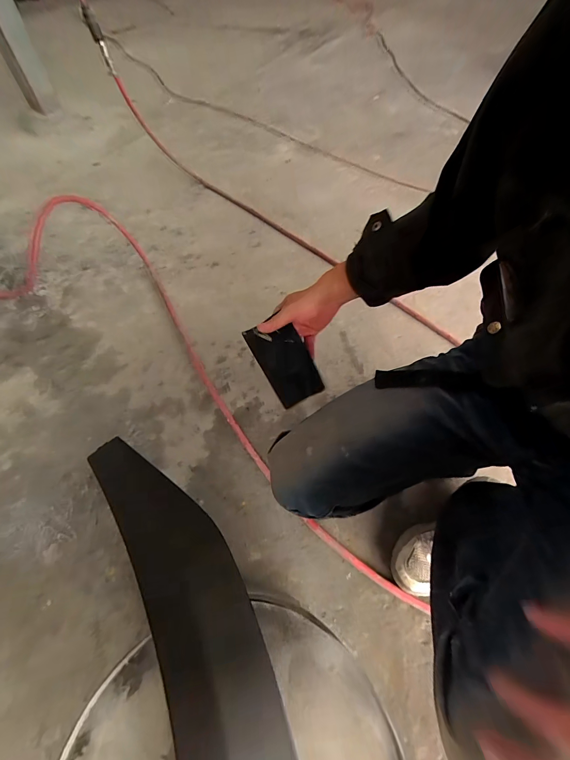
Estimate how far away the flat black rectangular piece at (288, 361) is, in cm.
49.0
